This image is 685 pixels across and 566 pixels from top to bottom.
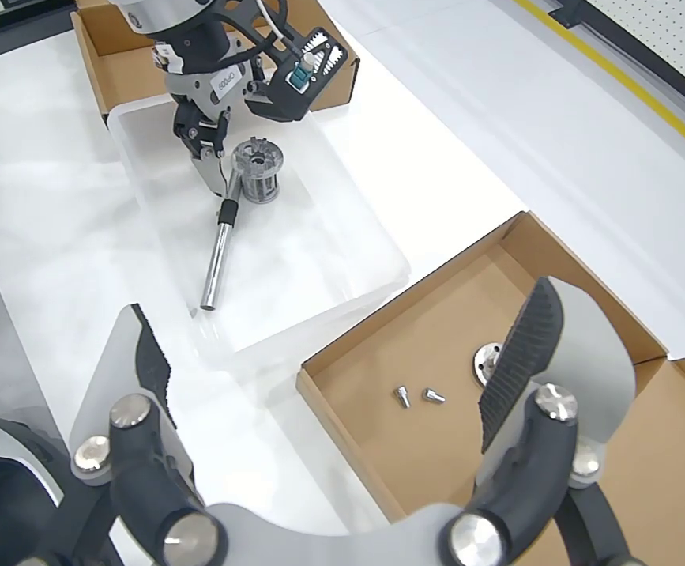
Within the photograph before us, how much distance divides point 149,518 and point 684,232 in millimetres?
1852

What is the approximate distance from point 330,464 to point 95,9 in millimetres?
638

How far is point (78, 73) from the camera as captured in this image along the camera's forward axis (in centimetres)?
50.5

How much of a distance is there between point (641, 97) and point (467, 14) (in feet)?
2.977

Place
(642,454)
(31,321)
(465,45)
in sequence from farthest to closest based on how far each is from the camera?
1. (465,45)
2. (31,321)
3. (642,454)

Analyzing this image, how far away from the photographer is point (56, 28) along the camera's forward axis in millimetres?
1031

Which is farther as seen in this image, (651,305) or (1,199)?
(651,305)

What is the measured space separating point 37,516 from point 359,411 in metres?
0.583

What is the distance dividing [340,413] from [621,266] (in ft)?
4.323

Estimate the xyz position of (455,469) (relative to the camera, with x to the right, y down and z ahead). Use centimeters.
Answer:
(10.3, 17.6, 35.8)

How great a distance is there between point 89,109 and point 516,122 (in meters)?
1.479

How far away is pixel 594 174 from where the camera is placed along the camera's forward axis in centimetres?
140.0

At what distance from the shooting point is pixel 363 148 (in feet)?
1.672

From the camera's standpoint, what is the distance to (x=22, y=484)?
0.600m

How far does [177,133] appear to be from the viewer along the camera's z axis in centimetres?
34.7

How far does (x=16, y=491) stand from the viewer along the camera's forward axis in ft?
1.952

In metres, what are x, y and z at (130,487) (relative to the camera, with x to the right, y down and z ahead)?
(-0.038, 0.036, 0.069)

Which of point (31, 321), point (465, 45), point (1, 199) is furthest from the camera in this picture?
point (465, 45)

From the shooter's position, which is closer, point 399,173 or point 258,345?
point 258,345

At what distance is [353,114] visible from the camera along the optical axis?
0.533 meters

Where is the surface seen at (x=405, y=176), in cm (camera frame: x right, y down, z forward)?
(8.1, -13.9, 50.1)

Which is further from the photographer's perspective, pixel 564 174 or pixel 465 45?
pixel 465 45

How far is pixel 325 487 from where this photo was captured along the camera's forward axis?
0.344 metres
